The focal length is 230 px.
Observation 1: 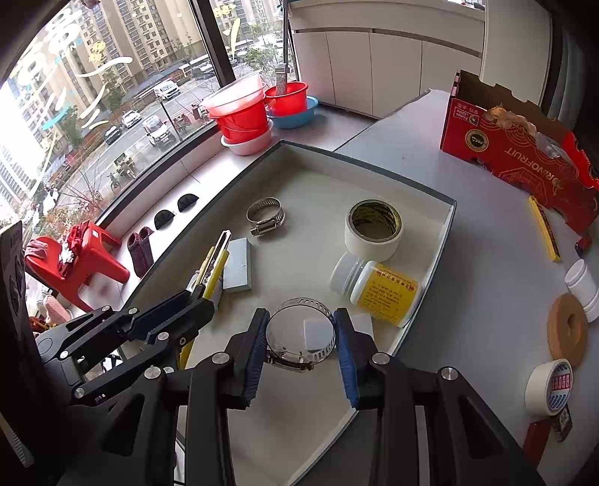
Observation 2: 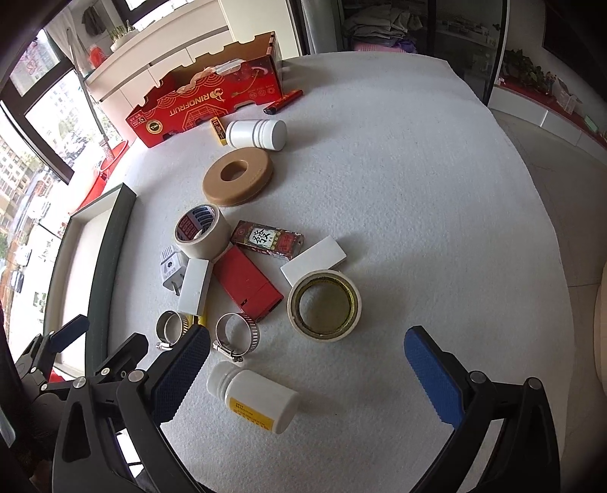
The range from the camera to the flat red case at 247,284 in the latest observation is 7 inches.
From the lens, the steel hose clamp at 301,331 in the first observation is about 5 inches away.
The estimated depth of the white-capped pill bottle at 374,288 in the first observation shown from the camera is 6 inches.
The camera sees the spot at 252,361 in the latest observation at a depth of 7 inches.
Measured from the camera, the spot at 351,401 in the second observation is 6 inches away.
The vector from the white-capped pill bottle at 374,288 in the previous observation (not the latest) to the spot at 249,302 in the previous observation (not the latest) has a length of 4 inches.
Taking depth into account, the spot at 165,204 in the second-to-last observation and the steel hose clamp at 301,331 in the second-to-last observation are 54 inches apart.
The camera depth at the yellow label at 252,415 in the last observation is 5 inches.
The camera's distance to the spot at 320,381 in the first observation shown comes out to 6 inches.
